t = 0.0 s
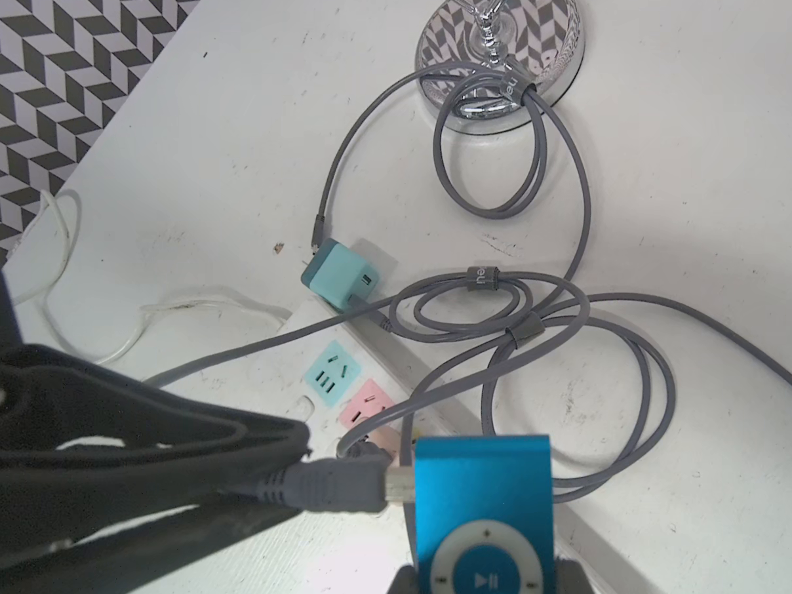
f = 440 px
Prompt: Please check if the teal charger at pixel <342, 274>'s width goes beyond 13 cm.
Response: no

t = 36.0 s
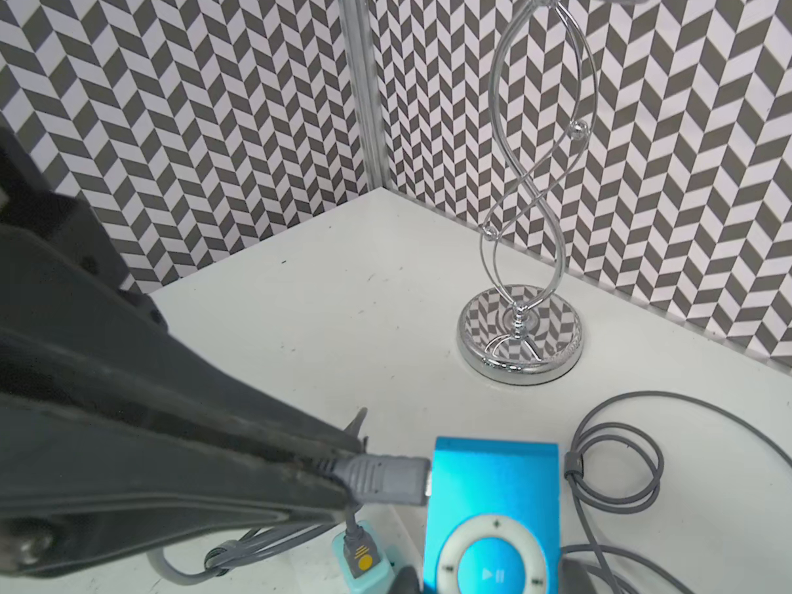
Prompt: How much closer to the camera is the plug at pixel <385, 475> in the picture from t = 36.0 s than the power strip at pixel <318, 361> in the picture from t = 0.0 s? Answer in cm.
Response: 20.8 cm

